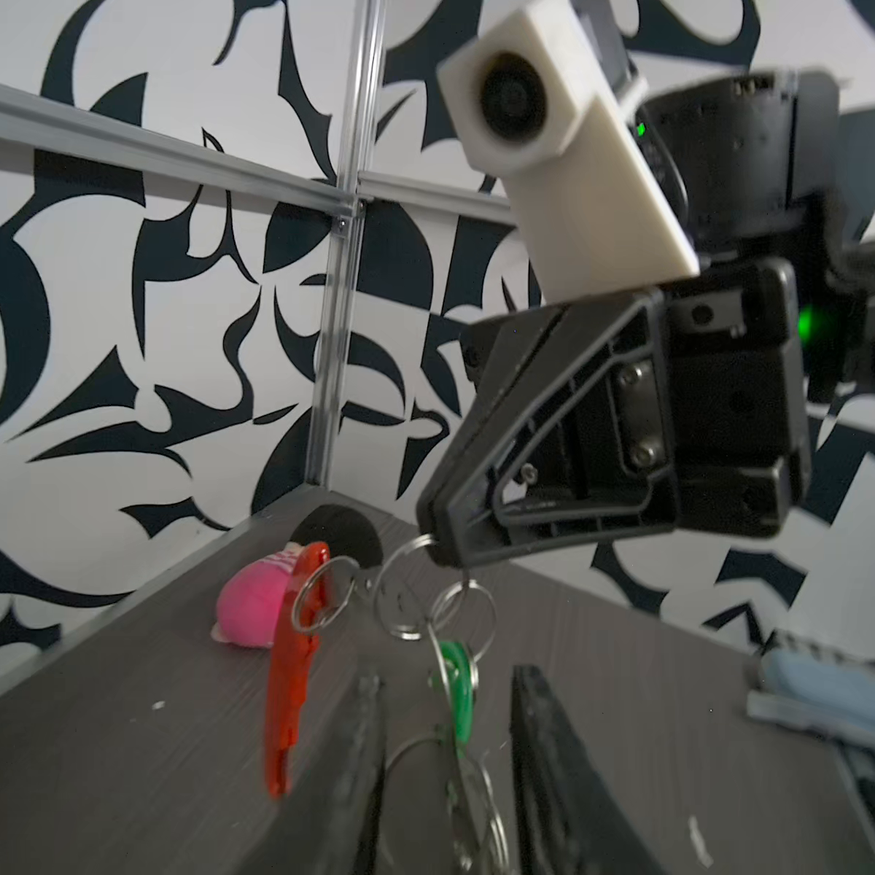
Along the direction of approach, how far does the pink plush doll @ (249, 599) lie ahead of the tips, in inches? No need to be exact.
11 in
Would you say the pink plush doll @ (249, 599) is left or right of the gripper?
Left
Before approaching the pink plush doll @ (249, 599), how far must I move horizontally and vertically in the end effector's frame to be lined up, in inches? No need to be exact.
7 in to the left, 10 in down
